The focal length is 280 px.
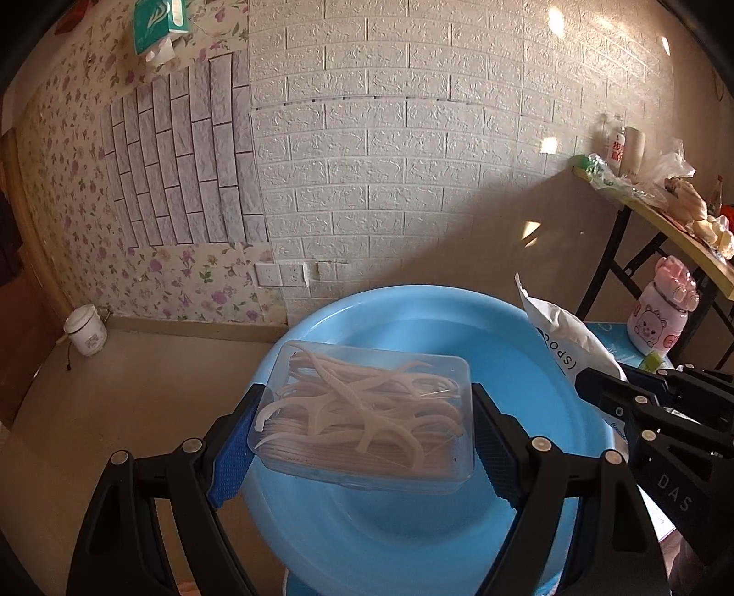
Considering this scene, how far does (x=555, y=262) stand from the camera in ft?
2.522

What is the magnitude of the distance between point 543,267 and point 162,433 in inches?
57.32

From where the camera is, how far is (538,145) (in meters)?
0.549

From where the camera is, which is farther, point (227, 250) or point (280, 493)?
point (227, 250)

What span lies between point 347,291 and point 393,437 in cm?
82.0

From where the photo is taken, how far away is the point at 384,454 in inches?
3.29

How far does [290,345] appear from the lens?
113mm

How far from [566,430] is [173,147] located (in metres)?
1.012

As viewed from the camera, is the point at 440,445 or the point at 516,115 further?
the point at 516,115

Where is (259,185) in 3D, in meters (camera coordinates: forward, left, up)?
(0.681, 0.293, 0.345)

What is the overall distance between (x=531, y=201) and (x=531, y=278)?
10.62 inches

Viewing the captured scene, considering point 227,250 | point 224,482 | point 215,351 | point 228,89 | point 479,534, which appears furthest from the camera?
point 215,351

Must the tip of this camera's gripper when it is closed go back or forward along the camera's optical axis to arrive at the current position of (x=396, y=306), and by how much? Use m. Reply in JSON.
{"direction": "forward", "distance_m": 0.121}

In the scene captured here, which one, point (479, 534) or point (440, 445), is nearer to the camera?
point (440, 445)

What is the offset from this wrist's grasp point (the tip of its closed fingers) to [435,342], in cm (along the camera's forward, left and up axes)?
(13.2, -6.6, 0.4)

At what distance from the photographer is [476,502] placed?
171 mm

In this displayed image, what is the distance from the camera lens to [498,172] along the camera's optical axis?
61.9 centimetres

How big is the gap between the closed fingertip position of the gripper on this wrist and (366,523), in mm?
124

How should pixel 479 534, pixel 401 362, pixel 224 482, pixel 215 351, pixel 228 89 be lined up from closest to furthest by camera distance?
pixel 224 482 → pixel 401 362 → pixel 479 534 → pixel 228 89 → pixel 215 351

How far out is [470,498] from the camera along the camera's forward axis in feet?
0.570

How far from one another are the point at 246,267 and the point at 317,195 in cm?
34.8

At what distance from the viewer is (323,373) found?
0.104 metres

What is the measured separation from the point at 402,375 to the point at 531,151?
76.7 cm

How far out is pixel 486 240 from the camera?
0.750 m

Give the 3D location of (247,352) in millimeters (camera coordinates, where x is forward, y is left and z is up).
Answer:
(1054, 476, -168)

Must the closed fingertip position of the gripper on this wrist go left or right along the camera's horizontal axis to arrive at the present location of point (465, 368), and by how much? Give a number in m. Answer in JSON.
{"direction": "right", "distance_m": 0.041}

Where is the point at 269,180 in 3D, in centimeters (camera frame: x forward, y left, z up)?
(67.2, 26.2, 35.1)
